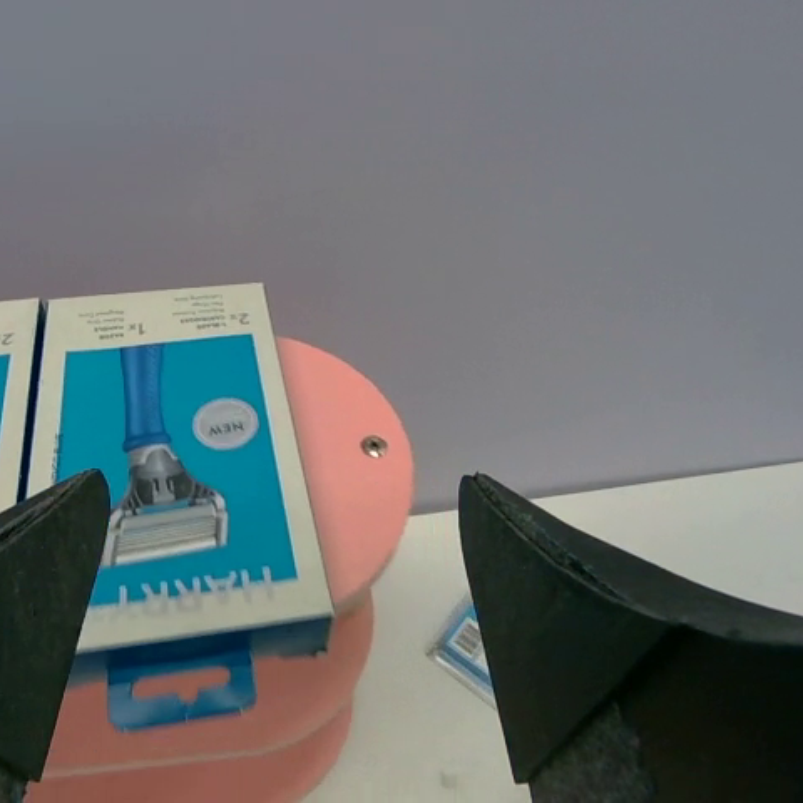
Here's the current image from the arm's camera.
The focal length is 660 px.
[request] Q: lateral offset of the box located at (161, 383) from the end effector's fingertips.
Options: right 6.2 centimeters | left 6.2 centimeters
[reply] left 6.2 centimeters
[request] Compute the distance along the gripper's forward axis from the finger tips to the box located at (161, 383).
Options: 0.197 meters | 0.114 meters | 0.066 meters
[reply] 0.114 meters
